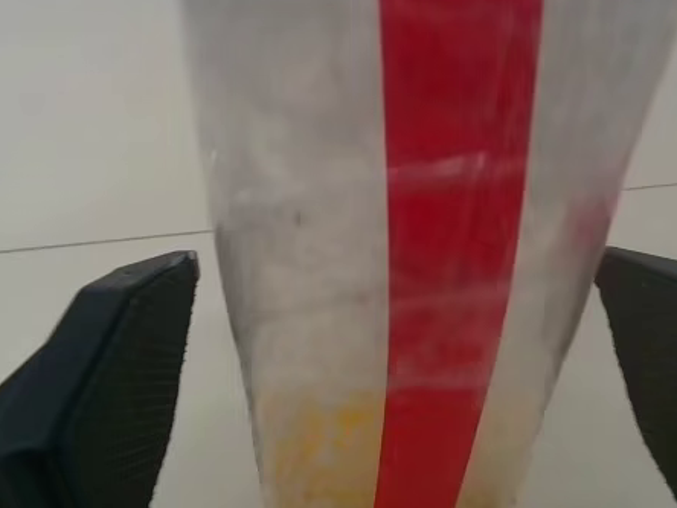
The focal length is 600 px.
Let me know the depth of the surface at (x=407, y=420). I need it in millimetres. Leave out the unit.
73
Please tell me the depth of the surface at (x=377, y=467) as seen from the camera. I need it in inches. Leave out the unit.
3.0
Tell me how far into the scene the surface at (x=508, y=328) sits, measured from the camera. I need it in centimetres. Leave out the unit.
7.7
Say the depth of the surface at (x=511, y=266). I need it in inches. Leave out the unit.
2.8
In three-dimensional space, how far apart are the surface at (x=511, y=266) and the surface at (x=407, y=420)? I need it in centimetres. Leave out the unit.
2.2
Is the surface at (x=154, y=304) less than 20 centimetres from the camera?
Yes.
